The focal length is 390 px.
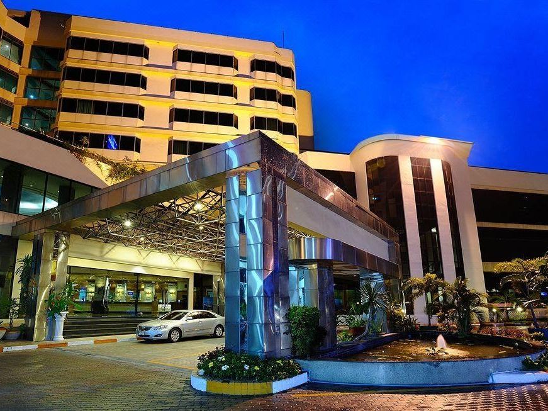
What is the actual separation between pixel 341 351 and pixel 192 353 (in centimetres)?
585

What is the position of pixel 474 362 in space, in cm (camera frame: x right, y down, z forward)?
(447, 350, 875)

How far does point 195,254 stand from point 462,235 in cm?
2576

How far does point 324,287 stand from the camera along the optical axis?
12.1m

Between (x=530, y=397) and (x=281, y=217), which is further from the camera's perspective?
(x=281, y=217)

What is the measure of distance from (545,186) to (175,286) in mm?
41864

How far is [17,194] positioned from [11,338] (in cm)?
732

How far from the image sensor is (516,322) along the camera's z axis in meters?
26.9

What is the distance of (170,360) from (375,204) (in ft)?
98.4

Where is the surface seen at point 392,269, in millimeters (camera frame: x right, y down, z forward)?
(5843, 3153, 19212)

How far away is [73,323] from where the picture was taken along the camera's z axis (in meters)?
20.2

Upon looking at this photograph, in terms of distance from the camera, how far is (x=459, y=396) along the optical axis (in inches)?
296

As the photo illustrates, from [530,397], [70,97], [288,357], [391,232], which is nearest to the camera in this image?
[530,397]

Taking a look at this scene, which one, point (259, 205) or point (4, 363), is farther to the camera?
point (4, 363)

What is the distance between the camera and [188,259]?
3033 centimetres

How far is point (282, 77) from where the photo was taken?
40347mm

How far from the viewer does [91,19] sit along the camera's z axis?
35.9 meters

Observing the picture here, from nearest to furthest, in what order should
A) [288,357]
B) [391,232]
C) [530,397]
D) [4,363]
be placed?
[530,397] < [288,357] < [4,363] < [391,232]

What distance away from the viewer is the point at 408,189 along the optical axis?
37898mm

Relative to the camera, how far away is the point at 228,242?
378 inches

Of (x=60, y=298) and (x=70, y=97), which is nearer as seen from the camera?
(x=60, y=298)

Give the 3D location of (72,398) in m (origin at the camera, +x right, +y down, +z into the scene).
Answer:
(-3.81, 3.64, 7.35)

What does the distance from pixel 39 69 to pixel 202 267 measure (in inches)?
1006
